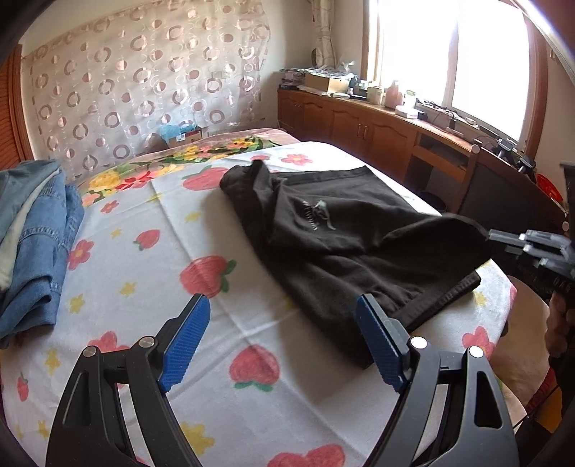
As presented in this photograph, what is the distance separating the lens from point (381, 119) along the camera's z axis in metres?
1.165

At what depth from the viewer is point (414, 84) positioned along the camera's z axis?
3.900 feet

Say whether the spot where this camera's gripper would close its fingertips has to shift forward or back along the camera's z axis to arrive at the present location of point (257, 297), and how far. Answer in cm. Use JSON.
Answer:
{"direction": "forward", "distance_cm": 5.4}

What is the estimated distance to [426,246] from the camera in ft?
0.669

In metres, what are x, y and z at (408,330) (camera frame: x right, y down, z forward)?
(0.104, 0.073, 0.152)

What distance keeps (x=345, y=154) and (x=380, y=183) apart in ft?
0.409

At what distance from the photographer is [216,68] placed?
1460mm

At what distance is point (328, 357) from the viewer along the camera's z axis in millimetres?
146

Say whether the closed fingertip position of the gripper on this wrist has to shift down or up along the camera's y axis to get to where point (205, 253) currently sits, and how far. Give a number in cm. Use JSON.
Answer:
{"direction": "up", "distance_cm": 2.4}

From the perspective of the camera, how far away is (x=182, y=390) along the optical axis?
0.398ft

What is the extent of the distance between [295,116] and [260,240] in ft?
6.696

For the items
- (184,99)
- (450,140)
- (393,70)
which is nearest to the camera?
(450,140)

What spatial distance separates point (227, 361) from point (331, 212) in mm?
180

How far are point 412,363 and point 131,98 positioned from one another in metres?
2.167

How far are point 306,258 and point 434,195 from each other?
165.6 centimetres

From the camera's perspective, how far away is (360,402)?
11.8 cm

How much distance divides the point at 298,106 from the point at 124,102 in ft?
5.145

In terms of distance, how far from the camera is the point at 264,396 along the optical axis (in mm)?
124

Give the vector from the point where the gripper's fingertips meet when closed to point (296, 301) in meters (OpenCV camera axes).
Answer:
(0.012, 0.015, 0.051)

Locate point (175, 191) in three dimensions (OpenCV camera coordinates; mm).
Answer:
(-163, -78, 306)

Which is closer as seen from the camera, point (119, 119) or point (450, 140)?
point (450, 140)

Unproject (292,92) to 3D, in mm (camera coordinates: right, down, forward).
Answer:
(95, -1404, 1747)

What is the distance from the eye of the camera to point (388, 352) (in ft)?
0.229

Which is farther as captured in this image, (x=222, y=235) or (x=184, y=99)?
(x=184, y=99)

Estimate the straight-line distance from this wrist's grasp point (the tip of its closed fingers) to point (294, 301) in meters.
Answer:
0.055

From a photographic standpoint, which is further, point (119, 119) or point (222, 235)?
point (119, 119)

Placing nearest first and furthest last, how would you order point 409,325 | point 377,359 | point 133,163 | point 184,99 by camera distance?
point 377,359
point 409,325
point 133,163
point 184,99
